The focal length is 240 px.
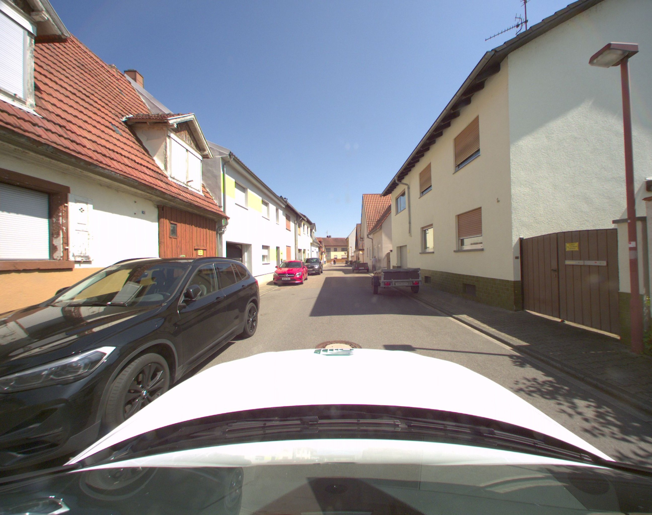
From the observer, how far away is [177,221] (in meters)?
7.57

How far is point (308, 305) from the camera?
25.7 ft

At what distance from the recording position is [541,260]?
5.48 metres

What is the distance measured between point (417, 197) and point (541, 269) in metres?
7.99

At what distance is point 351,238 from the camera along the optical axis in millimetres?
72089

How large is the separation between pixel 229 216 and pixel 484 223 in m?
9.95

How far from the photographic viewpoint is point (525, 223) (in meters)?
6.08

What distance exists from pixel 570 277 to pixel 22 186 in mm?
9785

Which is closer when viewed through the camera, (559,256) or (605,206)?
(559,256)

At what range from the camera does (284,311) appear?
7121 millimetres

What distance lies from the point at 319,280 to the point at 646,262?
47.1ft

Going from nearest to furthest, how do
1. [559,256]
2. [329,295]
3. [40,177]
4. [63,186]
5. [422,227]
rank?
[40,177]
[63,186]
[559,256]
[329,295]
[422,227]

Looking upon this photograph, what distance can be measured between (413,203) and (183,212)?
428 inches

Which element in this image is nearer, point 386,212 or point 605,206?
point 605,206

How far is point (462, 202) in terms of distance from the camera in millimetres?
8334

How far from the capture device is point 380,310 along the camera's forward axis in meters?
6.97

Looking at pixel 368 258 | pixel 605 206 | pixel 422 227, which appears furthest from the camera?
pixel 368 258

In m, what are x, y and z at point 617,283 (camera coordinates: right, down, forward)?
(4.51, 0.43, 3.83)

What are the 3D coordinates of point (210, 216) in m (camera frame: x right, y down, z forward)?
(-4.64, -1.49, 9.42)

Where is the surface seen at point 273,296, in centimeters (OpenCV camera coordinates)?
(-237, 165, 1002)

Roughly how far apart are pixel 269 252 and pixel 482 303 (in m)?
13.1

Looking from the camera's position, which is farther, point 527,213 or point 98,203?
point 527,213

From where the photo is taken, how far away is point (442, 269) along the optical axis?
10.0m
